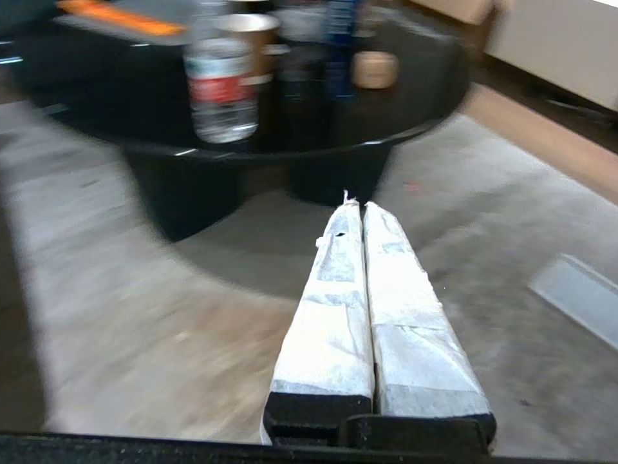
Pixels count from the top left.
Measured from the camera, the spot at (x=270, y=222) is 1.144m away.
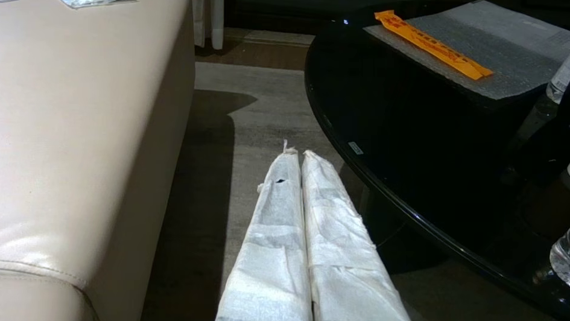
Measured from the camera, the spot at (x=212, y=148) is 1.183m away.
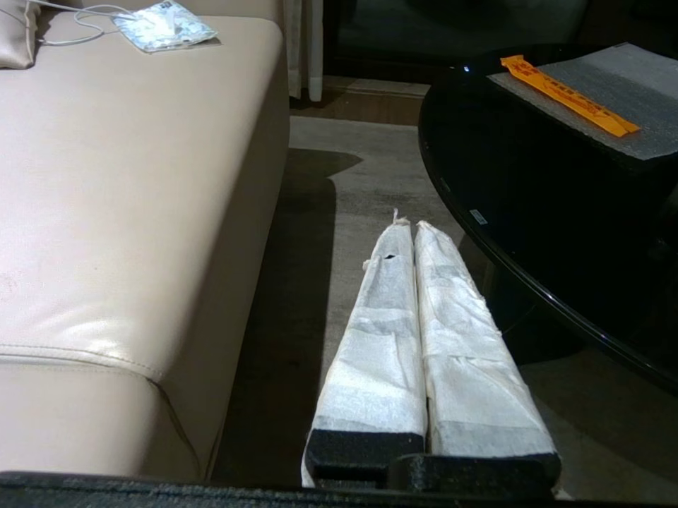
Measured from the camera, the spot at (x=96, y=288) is 0.423m away.
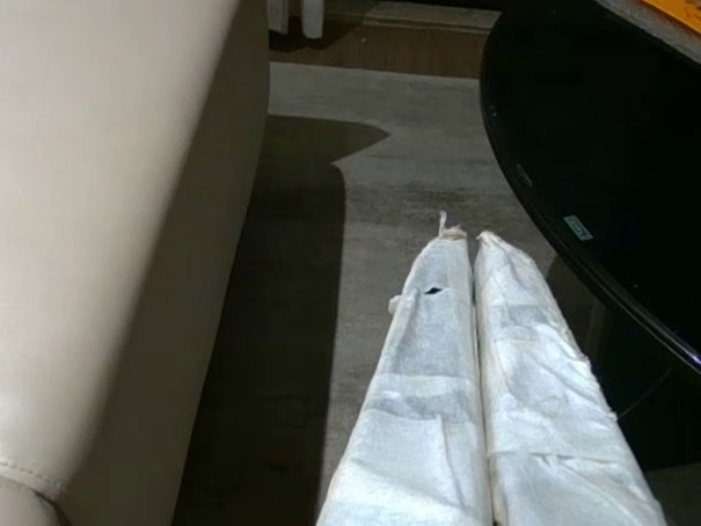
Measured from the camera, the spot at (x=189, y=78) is 0.652m away.
